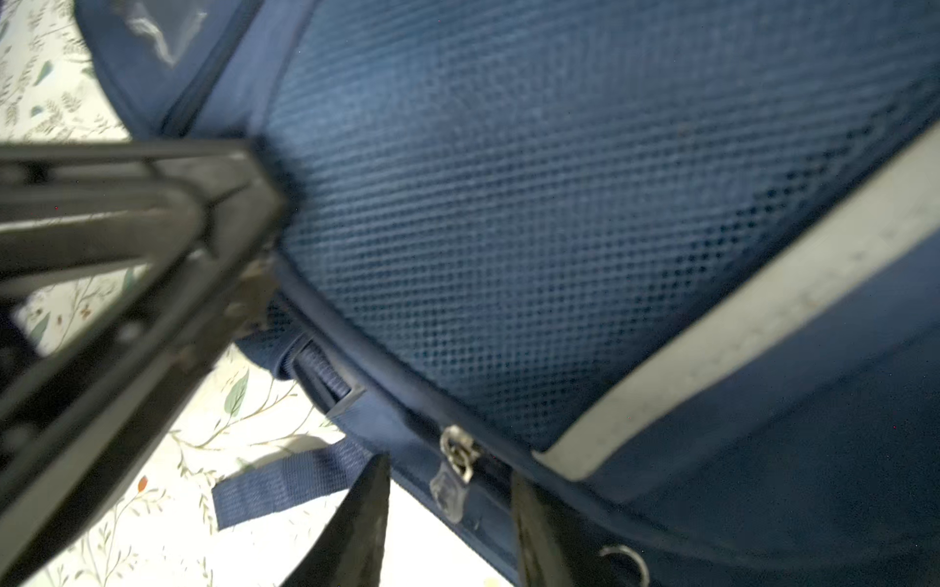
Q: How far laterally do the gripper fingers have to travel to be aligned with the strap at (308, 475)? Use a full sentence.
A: Measured sideways from the fingers, the position of the strap at (308, 475) is 8.2 centimeters to the left.
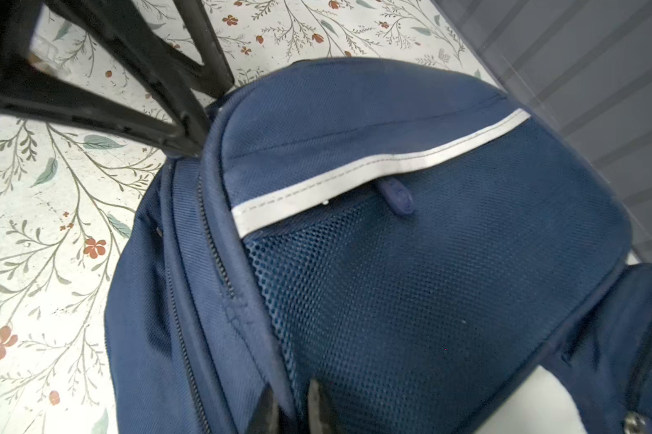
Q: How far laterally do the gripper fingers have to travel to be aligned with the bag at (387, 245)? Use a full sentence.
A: Measured sideways from the fingers, the position of the bag at (387, 245) is 3.8 centimeters to the right.
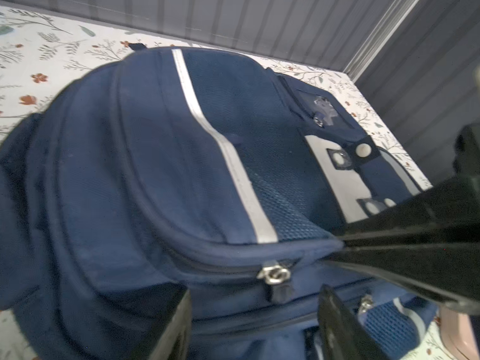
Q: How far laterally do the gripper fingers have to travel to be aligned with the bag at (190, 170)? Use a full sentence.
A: Measured sideways from the fingers, the position of the bag at (190, 170) is 3.1 centimeters to the left.
